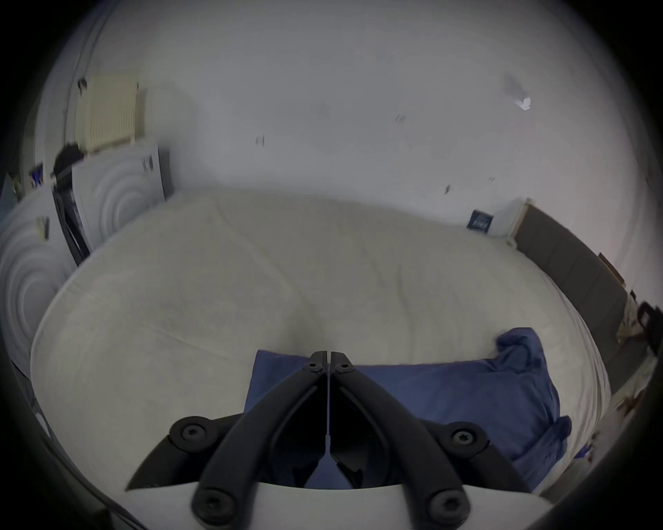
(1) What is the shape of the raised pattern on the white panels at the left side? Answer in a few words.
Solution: Round, with concentric rings
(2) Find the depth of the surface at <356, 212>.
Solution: 0.786 m
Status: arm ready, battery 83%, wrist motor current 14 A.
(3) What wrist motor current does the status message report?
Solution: The wrist motor current is reported as 14 A.
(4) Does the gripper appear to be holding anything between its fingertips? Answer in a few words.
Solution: No, nothing visible
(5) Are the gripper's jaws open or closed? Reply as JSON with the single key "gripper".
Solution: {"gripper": "closed"}
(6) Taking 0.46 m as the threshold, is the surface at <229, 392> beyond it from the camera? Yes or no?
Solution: No
